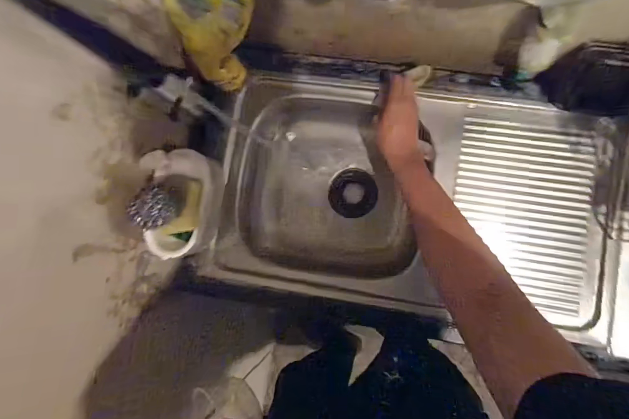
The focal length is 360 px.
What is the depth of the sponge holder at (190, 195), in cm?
64.8
